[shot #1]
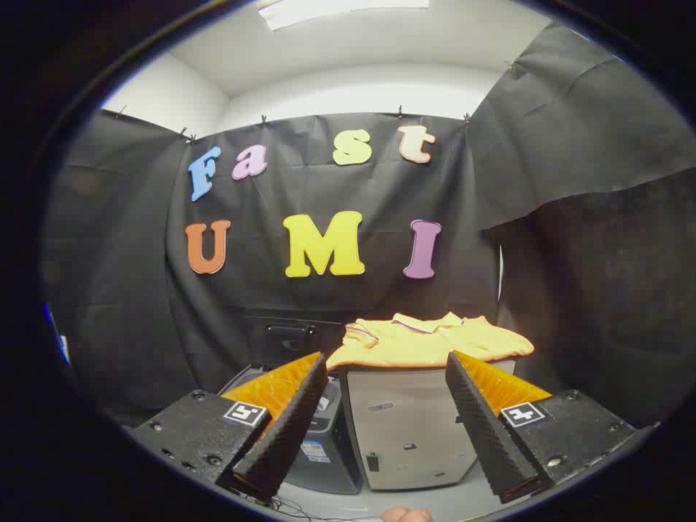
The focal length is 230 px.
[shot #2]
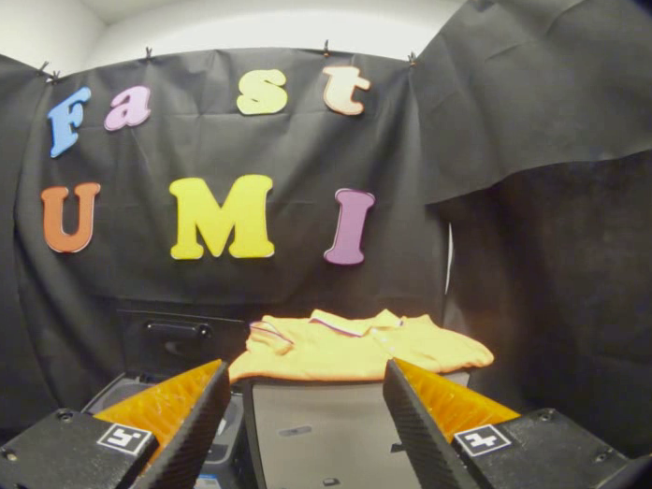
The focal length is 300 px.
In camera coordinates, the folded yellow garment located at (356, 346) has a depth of forty-nine centimetres.
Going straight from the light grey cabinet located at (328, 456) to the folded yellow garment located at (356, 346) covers twenty-four centimetres.
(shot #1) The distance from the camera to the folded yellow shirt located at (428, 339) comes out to forty-seven centimetres.
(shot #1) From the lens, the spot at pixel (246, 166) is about one hundred seven centimetres away.
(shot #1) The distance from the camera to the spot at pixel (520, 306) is seventy-one centimetres.
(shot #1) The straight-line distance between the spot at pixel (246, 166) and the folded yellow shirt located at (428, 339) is one hundred twenty-three centimetres.
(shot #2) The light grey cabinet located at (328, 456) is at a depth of thirty-nine centimetres.
